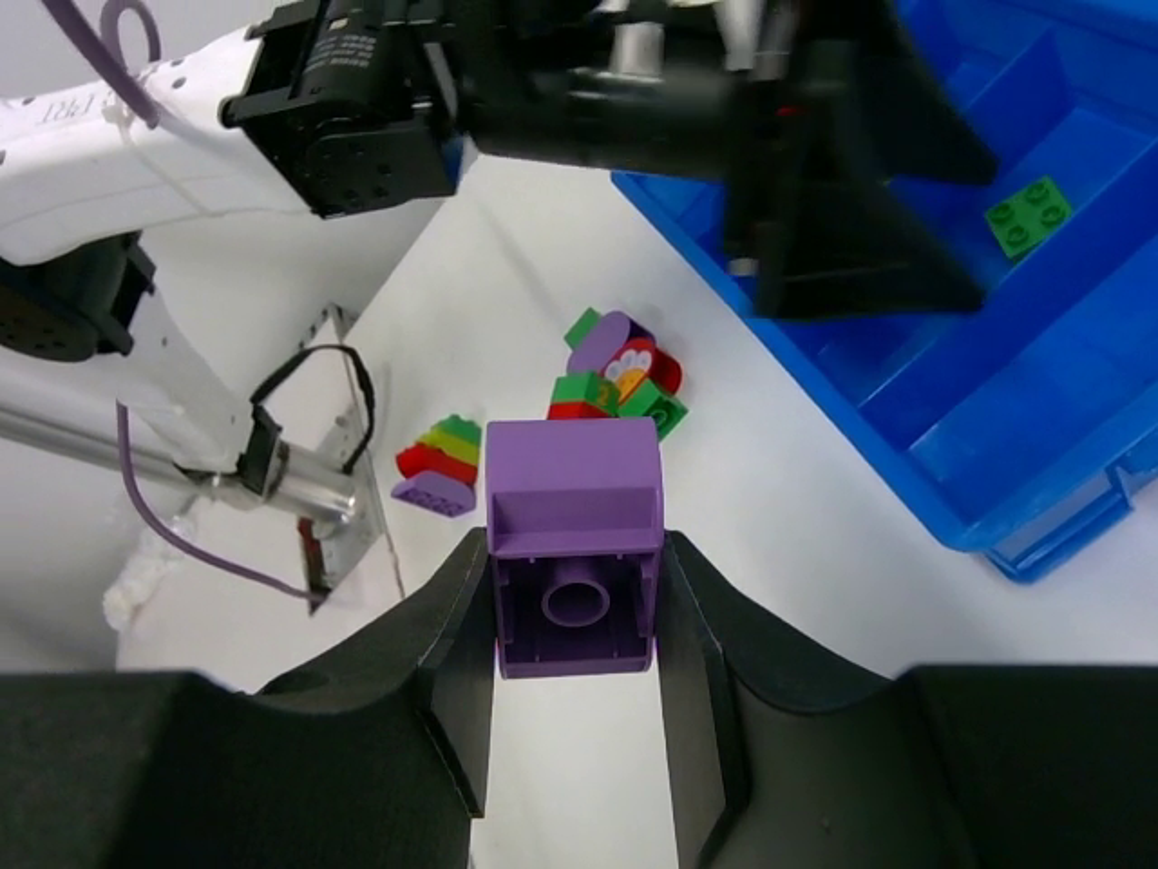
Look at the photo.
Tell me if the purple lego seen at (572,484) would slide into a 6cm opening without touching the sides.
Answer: Yes.
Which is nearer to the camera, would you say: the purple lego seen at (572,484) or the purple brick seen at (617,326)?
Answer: The purple lego.
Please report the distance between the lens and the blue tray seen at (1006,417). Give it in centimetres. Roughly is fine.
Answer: 33cm.
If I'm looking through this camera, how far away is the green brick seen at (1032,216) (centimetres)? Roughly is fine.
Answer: 33cm.
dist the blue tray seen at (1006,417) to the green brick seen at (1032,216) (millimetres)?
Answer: 96mm.
